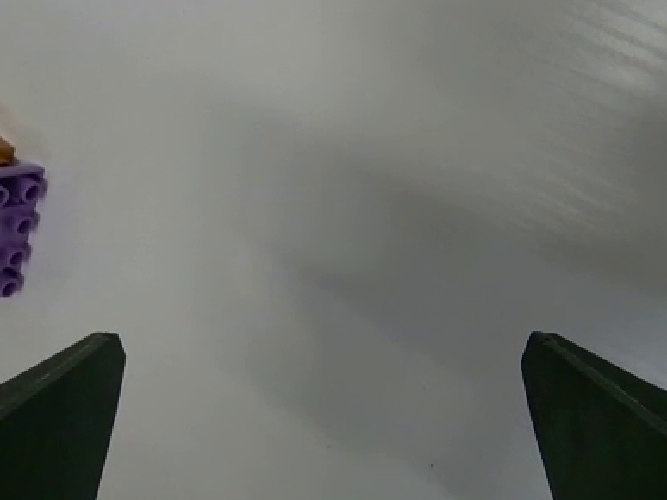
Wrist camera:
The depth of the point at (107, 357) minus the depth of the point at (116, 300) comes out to -5.0 in.
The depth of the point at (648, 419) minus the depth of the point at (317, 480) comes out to -5.6 in.
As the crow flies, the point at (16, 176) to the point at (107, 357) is 6.0 in.
